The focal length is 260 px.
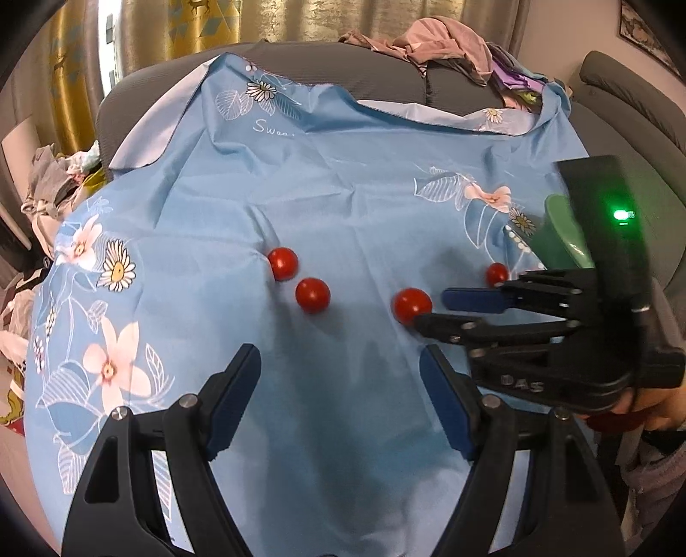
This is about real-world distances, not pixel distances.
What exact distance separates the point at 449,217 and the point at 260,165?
263 millimetres

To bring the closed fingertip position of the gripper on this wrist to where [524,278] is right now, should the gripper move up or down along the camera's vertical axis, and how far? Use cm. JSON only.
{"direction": "up", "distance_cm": 3.6}

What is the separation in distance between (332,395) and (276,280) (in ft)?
0.342

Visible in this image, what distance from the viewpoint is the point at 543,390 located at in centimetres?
7.8

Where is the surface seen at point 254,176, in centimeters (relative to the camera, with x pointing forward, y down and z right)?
(31.4, -13.7, -11.8)

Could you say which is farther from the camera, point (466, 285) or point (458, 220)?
point (458, 220)

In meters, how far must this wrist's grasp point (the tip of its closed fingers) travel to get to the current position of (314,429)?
0.067

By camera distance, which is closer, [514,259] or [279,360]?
[279,360]

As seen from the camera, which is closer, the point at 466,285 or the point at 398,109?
the point at 466,285

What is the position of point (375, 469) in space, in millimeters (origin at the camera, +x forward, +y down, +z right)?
(132, 120, 20)

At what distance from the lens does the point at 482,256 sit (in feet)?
0.904

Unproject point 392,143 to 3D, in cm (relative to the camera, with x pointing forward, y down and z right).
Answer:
(44.9, -26.0, 9.4)

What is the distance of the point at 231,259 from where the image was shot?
0.660 ft

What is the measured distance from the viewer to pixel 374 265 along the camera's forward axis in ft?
0.821

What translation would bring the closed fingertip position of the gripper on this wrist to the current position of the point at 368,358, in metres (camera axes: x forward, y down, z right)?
(0.060, 0.024, 0.019)

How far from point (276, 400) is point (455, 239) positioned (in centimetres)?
25.5

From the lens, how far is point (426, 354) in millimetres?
106

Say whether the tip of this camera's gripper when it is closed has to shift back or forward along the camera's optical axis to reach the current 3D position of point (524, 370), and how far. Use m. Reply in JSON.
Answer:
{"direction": "back", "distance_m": 0.046}

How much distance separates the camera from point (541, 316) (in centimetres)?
19.6

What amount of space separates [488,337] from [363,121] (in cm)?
51.6

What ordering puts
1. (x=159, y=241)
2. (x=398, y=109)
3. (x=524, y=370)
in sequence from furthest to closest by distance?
(x=398, y=109), (x=159, y=241), (x=524, y=370)

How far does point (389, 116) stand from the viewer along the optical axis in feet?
1.596

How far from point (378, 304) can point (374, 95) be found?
487 millimetres

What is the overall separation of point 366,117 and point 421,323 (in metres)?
0.484

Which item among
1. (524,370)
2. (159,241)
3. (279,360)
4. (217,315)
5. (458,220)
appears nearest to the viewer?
(524,370)

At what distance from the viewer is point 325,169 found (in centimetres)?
30.4

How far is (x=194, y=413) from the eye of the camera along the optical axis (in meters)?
0.062
